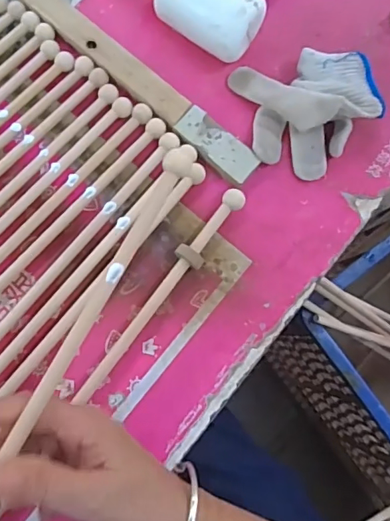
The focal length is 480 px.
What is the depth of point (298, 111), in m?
0.416
